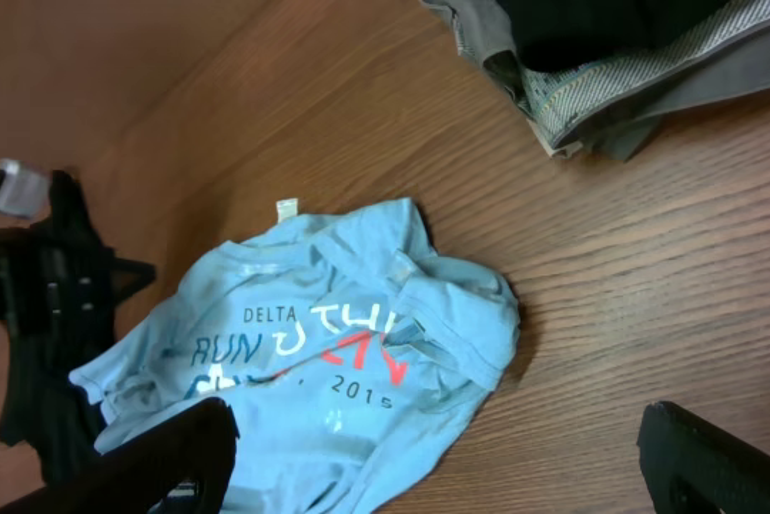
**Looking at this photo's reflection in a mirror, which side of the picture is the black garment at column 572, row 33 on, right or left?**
Left.

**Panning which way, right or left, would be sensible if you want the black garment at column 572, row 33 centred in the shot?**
Right.

